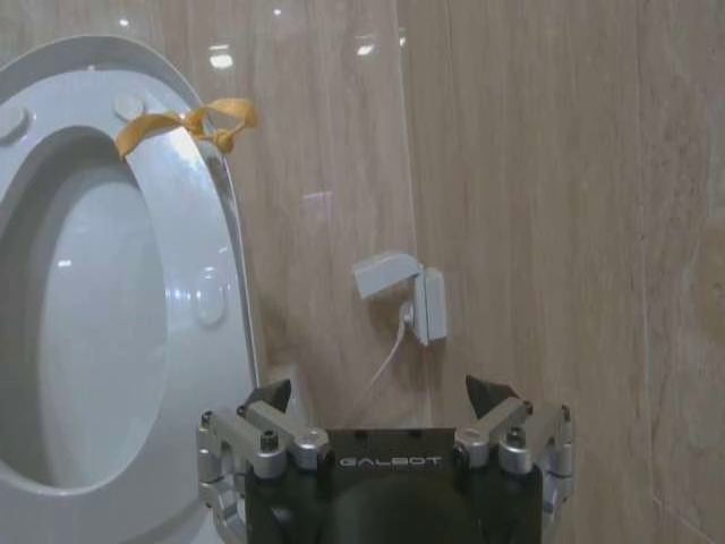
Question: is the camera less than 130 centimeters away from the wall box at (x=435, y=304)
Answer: Yes

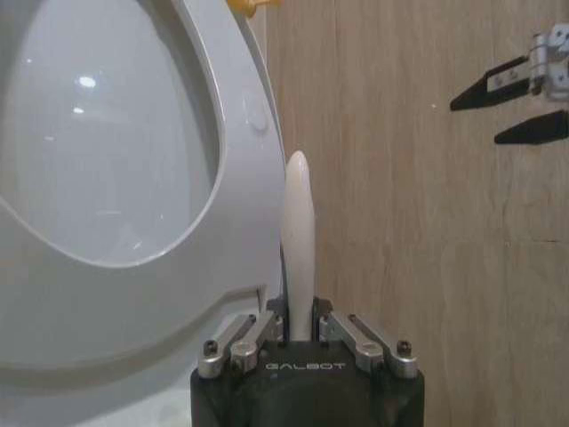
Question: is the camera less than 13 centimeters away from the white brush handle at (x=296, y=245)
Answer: No

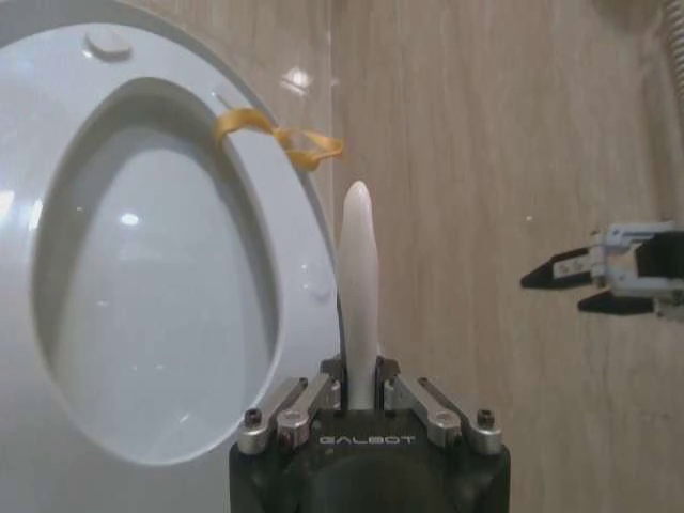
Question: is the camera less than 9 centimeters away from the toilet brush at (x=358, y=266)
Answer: No

